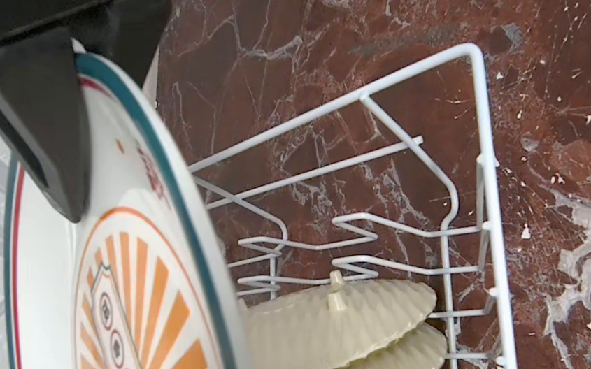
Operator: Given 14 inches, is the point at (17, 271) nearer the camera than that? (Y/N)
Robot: Y
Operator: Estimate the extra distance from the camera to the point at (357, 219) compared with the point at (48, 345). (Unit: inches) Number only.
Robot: 6.8
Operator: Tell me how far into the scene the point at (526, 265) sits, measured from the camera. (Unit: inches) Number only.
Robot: 11.4
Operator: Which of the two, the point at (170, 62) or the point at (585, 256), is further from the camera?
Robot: point at (170, 62)
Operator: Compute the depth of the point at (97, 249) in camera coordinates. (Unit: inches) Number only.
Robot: 6.4
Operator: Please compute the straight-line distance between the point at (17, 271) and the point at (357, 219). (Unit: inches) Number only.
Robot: 9.4
